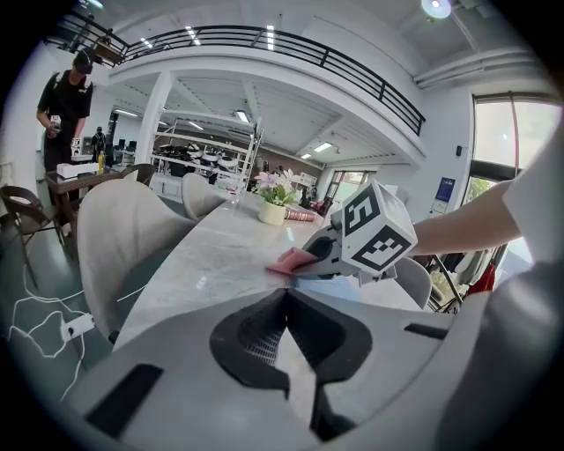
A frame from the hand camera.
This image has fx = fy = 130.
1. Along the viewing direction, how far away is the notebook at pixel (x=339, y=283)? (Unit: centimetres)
28.2
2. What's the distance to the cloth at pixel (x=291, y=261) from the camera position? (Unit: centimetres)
21.7
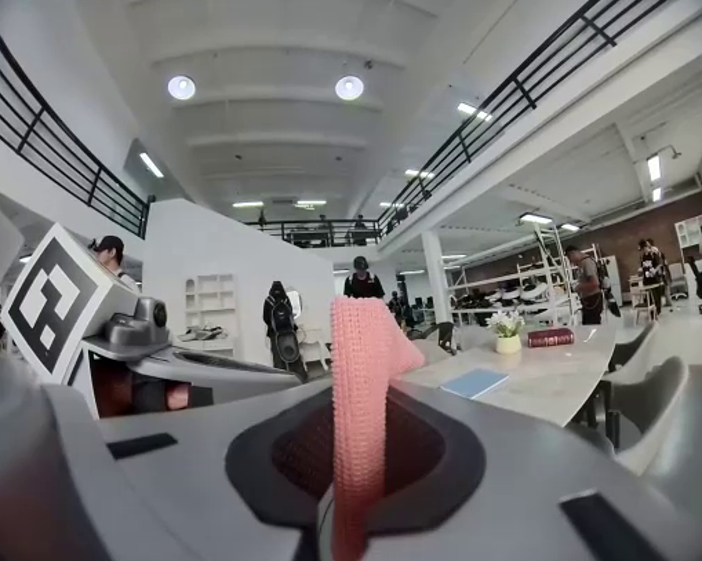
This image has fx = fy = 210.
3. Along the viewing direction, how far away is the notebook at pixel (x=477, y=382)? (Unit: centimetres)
62.1
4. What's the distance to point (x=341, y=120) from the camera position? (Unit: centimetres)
401.2
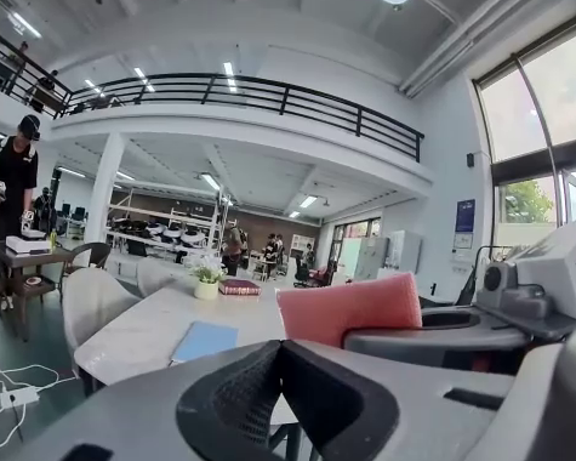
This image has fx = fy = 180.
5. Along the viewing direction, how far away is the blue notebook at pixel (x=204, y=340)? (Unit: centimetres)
43.8
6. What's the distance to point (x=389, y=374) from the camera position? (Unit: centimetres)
5.3
